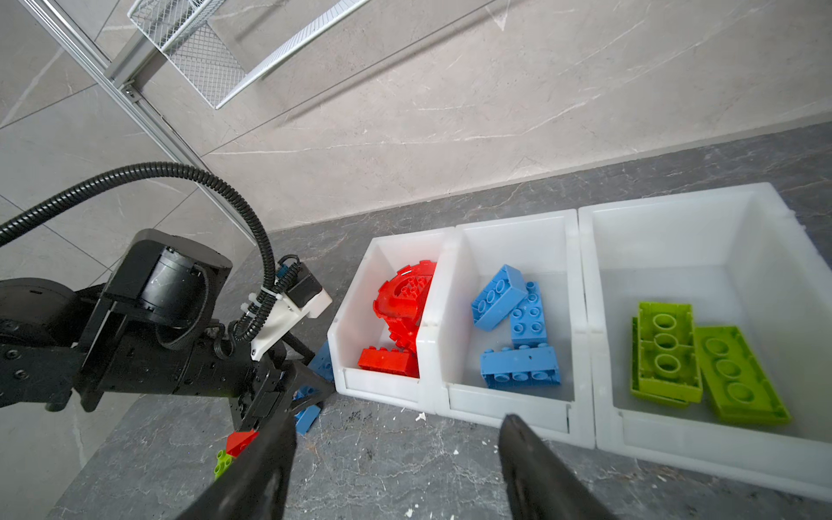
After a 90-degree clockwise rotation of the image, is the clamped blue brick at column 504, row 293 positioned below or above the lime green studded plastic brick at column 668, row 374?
above

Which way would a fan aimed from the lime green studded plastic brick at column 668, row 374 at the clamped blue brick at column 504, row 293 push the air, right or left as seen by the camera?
left

